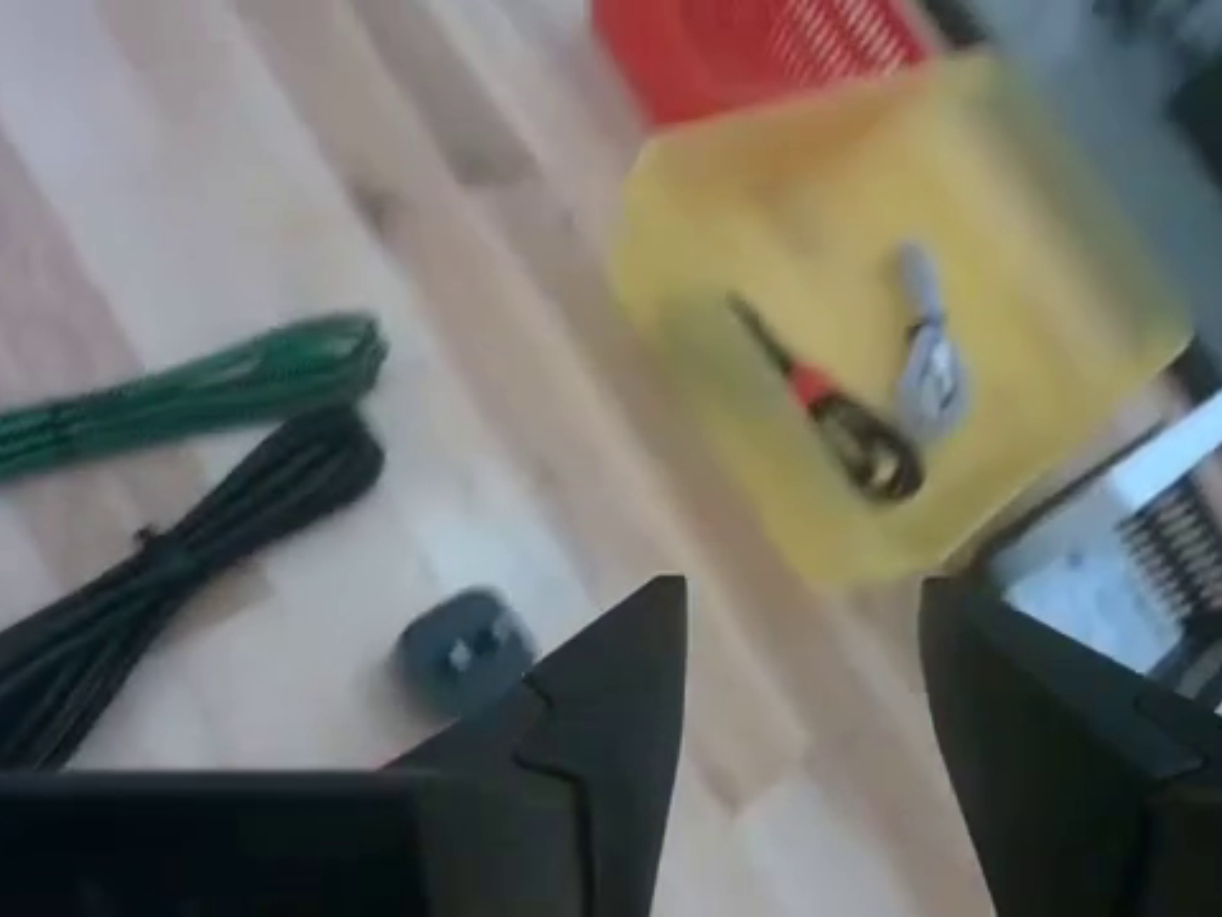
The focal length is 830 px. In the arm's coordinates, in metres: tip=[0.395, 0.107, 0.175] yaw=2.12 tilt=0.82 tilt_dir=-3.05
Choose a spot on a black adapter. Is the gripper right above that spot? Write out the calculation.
Black adapter: at (459, 640)
Spot straight below the gripper: (508, 702)
Error right in the picture ≈ -0.024 m
Error up in the picture ≈ 0.013 m
Picture right, in the arm's axes = (cos(yaw), sin(yaw)) = (cos(2.12), sin(2.12)) = (-0.522, 0.853)
Picture up, in the arm's axes = (-sin(yaw), cos(yaw)) = (-0.853, -0.522)
Move = error right × picture right + error up × picture up = -0.024 × (-0.522, 0.853) + 0.013 × (-0.853, -0.522) = (0.001, -0.027) m
New position = tip + move = (0.395, 0.107) + (0.001, -0.027) = (0.396, 0.080) m
Length of the move = √(0.001² + (-0.027)²) = 0.027 m
Lined up (within 0.02 m)? 0.027 ≥ 0.02, so no
